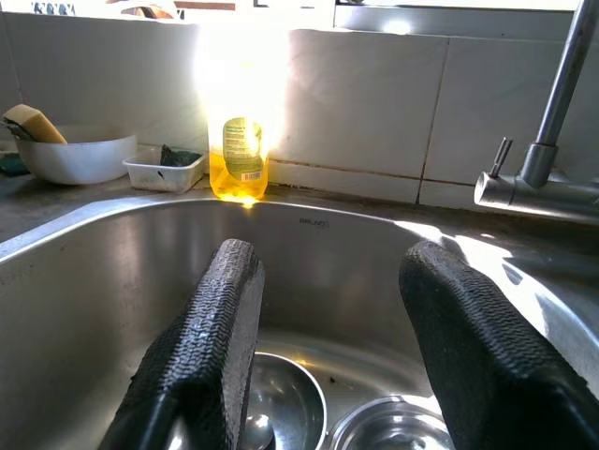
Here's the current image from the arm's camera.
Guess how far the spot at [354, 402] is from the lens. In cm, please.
43.0 cm.
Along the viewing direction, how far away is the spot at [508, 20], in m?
0.431 m.
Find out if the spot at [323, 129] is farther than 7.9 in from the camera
Yes.
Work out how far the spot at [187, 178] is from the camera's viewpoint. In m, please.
0.461 m.
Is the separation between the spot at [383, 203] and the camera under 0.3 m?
No.
